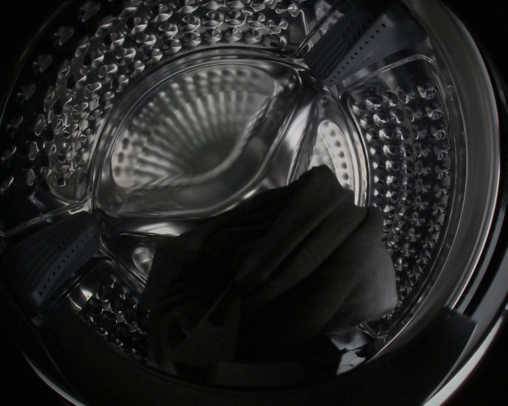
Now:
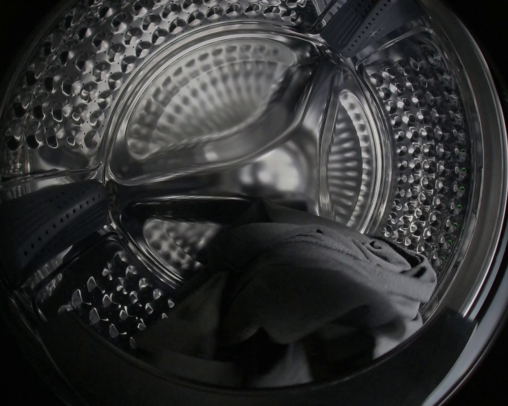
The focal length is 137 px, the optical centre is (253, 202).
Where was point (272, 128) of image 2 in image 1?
[250, 167]
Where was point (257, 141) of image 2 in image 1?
[234, 180]
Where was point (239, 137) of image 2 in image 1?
[217, 177]
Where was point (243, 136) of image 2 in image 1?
[221, 176]
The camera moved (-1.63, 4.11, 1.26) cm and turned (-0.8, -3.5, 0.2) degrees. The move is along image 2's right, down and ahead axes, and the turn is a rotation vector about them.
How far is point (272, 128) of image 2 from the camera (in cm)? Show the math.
Same point in image 1: (250, 167)
Lens distortion: too large to triangulate
Estimated depth ≈ 14.2 cm
